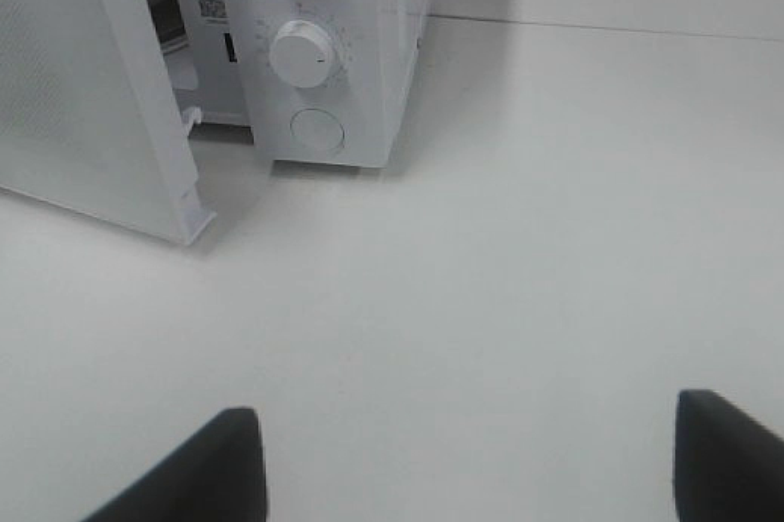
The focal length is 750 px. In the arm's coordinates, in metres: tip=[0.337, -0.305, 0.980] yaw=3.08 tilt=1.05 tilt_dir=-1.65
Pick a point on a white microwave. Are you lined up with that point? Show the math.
White microwave: pixel (340, 41)
Where the gripper would land if lowered straight down: below the image
Error right in the image ≈ -0.061 m
Error up in the image ≈ 0.333 m
Image right, in the arm's axes = (cos(yaw), sin(yaw)) = (cos(3.08), sin(3.08)) = (-0.998, 0.062)
Image up, in the arm's axes = (-sin(yaw), cos(yaw)) = (-0.062, -0.998)
Move = error right × image right + error up × image up = -0.061 × (-0.998, 0.062) + 0.333 × (-0.062, -0.998) = (0.040, -0.336) m
New position = tip + move = (0.337, -0.305) + (0.040, -0.336) = (0.377, -0.641) m
Length of the move = √(0.040² + (-0.336)²) = 0.338 m
Lined up (within 0.02 m)? 0.338 ≥ 0.02, so no
